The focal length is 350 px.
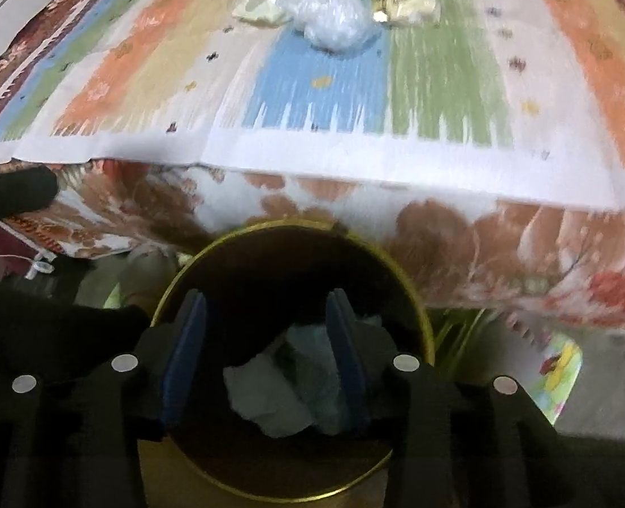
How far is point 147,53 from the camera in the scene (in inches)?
15.14

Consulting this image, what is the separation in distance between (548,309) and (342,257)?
9.96 inches

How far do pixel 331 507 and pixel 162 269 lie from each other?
18.75 inches

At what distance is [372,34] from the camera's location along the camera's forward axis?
0.978ft

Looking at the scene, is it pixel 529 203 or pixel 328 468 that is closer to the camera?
pixel 529 203

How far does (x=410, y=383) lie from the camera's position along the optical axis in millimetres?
76

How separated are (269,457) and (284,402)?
93 mm

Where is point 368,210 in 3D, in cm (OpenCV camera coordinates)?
(4.5, -3.4, 27.3)

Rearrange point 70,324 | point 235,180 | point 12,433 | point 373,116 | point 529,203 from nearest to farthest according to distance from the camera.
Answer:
1. point 12,433
2. point 529,203
3. point 373,116
4. point 235,180
5. point 70,324

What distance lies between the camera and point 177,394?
0.272 feet

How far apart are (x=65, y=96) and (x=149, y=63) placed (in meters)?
0.162

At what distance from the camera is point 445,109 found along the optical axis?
25.3cm

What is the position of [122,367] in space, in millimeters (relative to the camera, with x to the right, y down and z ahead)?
(-48, 31, 77)

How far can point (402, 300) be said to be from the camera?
0.278 m

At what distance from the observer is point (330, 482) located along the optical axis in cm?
23.3

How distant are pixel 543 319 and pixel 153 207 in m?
0.552

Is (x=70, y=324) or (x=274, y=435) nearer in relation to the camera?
(x=70, y=324)

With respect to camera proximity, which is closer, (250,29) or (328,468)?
(328,468)

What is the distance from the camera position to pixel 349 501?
25.8cm

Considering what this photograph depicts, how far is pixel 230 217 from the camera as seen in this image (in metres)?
0.320

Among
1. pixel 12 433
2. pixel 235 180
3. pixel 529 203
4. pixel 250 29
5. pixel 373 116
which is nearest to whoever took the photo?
pixel 12 433

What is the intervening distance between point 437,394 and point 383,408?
0.043 feet

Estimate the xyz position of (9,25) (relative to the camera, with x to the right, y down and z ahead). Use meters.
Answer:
(-0.966, -0.725, 0.608)
